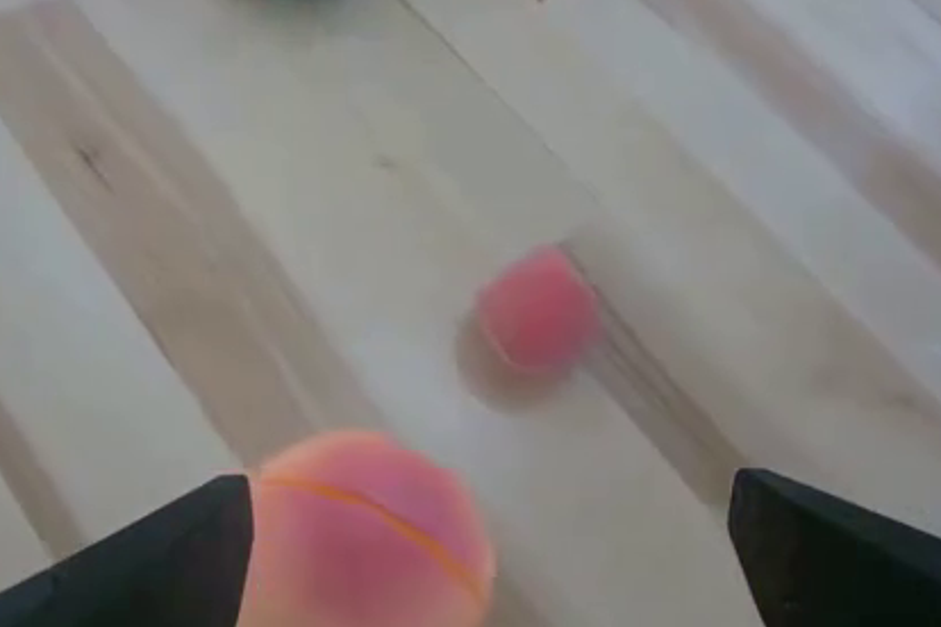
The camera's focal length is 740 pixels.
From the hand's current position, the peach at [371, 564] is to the left.
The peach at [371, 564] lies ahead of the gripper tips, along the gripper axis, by 11 millimeters.
